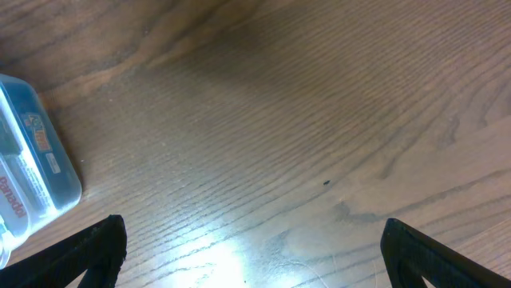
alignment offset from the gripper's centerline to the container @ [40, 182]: 15.3 centimetres to the left, 3.1 centimetres down.
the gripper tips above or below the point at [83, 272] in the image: Above.
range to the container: 18.3 centimetres.
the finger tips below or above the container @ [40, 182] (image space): Below.
